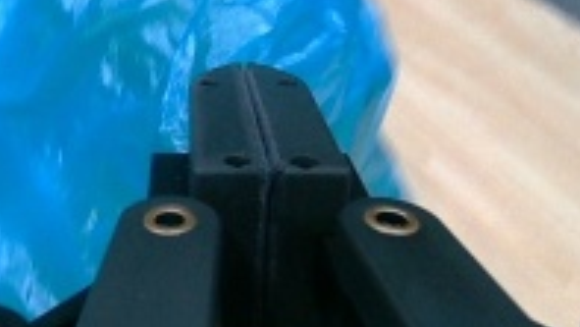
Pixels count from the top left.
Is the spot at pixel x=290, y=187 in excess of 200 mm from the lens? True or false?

false

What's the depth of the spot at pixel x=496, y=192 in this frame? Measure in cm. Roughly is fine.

about 41 cm

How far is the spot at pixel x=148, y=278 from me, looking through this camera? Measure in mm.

about 63 mm

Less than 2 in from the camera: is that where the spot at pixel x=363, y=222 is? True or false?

false

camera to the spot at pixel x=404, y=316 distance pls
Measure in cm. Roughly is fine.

about 6 cm

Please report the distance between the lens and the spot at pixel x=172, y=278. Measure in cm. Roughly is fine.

about 6 cm

